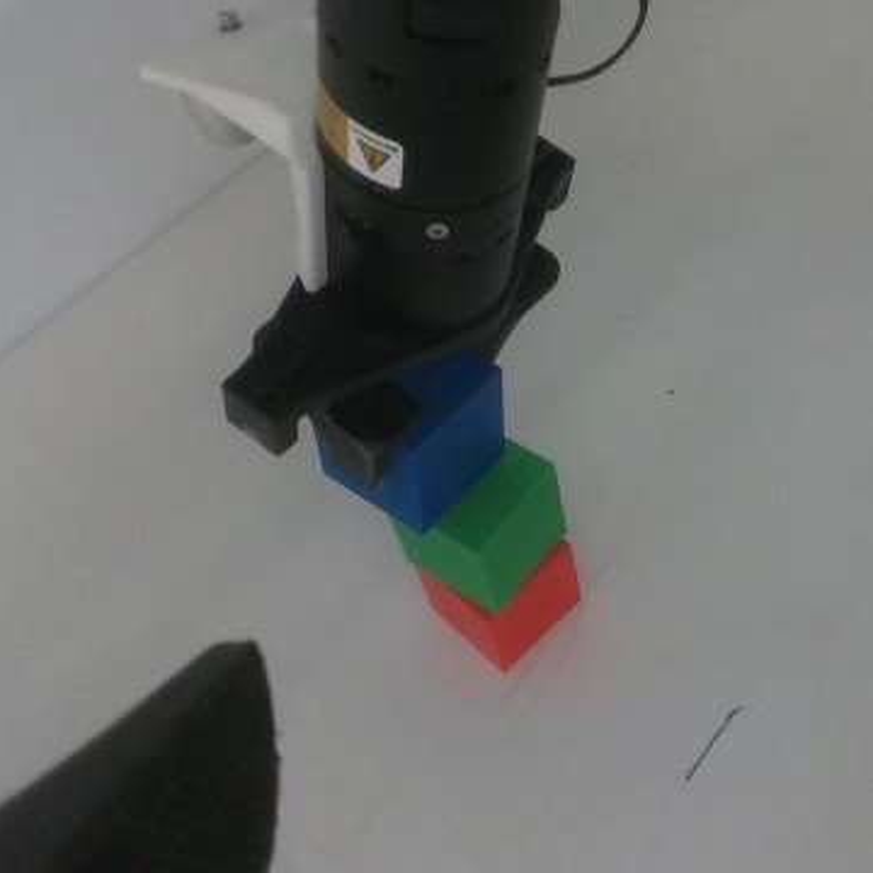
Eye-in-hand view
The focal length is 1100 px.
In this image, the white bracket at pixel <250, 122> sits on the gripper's left.
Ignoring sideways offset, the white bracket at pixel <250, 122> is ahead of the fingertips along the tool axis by 213 mm.
